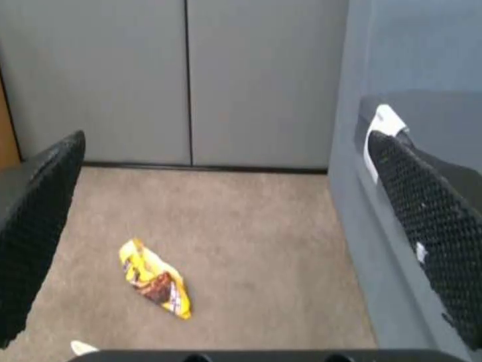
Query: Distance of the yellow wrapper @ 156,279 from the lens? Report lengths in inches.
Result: 26.4 in
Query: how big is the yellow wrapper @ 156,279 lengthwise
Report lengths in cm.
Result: 18.8 cm
